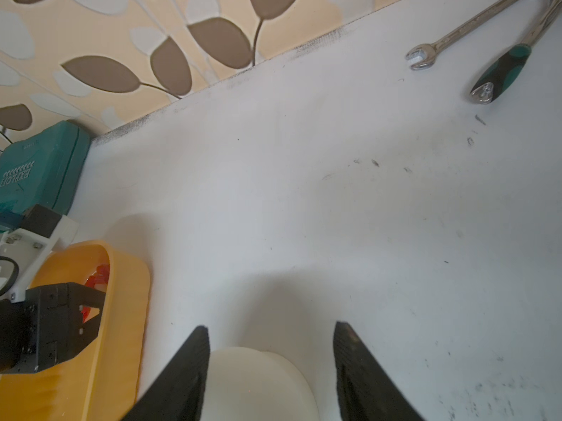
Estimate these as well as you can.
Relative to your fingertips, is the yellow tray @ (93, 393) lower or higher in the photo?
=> lower
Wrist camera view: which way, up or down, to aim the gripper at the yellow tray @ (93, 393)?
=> down
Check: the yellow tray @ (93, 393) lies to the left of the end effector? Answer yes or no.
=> yes
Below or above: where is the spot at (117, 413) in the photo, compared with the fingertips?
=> below
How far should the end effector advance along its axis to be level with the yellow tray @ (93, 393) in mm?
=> about 62 mm
